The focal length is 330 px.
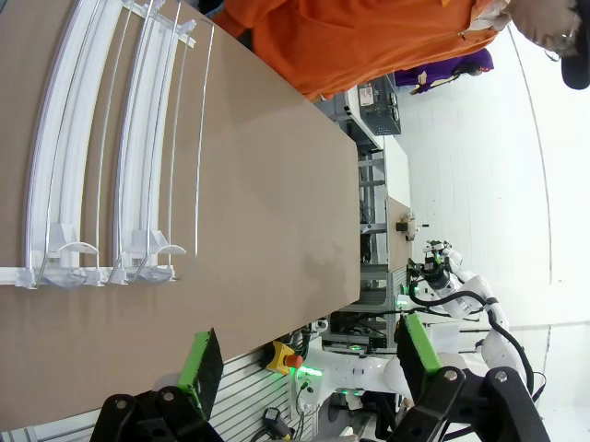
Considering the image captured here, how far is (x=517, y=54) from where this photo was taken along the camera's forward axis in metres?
3.52

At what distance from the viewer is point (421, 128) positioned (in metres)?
4.29

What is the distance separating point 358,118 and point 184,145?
1048mm

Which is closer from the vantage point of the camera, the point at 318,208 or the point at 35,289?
the point at 35,289

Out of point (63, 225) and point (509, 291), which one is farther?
point (509, 291)

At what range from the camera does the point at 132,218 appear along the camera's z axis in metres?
0.38

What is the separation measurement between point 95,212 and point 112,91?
15.3 centimetres

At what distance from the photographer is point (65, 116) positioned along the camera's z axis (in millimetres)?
293

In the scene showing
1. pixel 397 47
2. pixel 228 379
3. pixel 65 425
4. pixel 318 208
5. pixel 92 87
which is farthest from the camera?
pixel 318 208

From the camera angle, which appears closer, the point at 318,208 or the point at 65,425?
the point at 65,425

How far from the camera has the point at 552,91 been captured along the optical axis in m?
3.26

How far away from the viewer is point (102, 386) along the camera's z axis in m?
0.32

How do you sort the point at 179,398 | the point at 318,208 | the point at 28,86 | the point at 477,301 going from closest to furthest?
the point at 179,398 < the point at 28,86 < the point at 318,208 < the point at 477,301

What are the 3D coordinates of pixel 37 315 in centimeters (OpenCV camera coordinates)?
(-26.6, 9.2, 26.4)

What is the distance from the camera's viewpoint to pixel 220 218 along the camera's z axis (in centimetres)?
54.1

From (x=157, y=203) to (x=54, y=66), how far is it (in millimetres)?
224

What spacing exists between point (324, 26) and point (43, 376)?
78.2cm

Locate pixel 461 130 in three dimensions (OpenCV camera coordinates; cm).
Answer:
(223.0, -128.9, 399.2)

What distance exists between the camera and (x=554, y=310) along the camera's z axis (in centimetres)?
322.0

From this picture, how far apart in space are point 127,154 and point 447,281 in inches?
38.65

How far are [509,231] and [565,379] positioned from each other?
2.19m

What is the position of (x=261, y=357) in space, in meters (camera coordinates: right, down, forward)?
(-0.093, 0.361, 0.869)

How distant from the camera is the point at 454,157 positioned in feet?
13.24
